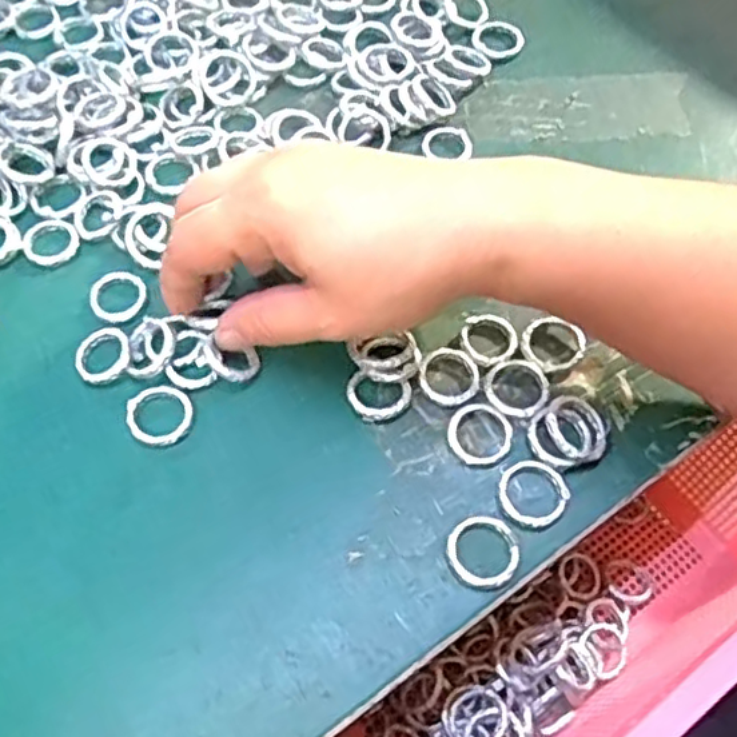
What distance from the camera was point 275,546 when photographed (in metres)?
0.273

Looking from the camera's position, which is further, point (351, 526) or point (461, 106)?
point (461, 106)

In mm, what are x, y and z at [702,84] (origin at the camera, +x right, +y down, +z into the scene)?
(167, -142, 395)

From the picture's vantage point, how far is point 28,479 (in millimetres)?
283

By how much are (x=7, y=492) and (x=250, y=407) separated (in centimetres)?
9.0

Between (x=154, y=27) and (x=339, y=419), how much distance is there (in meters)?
0.231

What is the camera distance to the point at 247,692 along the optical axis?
252 mm

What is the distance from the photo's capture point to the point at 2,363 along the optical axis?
30.6cm

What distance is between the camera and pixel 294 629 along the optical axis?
0.262 meters

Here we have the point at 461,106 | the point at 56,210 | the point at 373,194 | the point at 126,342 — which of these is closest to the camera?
the point at 373,194

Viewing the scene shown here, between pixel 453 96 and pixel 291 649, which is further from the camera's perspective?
pixel 453 96

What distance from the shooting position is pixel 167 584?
10.52 inches

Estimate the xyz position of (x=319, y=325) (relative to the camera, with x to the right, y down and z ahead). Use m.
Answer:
(-0.017, -0.015, 0.267)

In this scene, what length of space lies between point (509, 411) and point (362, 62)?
0.190 m

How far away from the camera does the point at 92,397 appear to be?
30.0 centimetres

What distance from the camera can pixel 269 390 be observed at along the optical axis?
0.302 metres

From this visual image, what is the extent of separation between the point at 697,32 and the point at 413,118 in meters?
0.168

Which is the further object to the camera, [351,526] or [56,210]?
[56,210]

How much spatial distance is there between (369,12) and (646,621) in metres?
0.333

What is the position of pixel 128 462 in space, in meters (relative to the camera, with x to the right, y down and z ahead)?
(-0.087, 0.034, 0.287)

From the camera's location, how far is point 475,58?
39.0 centimetres

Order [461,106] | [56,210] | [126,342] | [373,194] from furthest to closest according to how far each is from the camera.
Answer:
[461,106]
[56,210]
[126,342]
[373,194]

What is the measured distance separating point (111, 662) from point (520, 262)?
0.182 m
